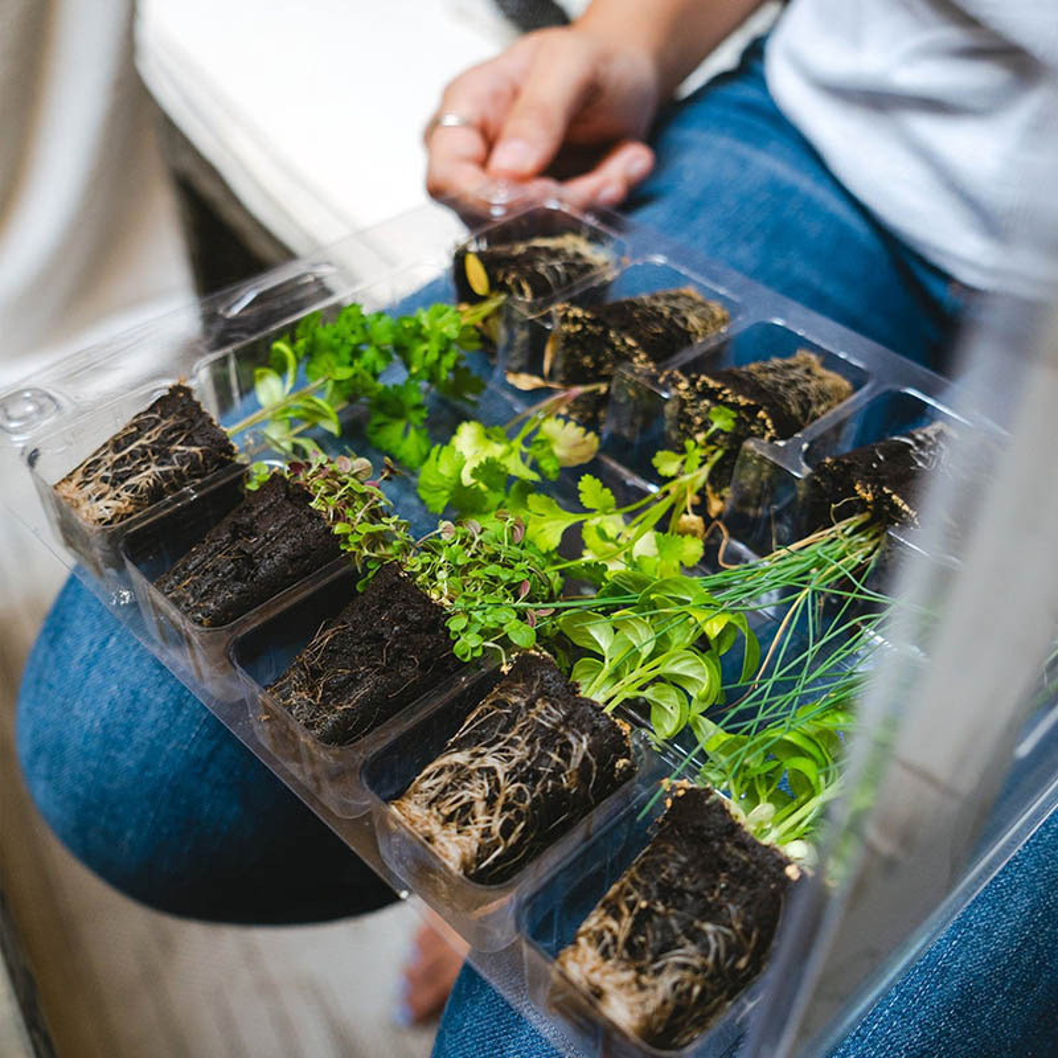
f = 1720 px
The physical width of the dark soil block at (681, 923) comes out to 34 mm.
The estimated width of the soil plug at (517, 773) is 32 mm.
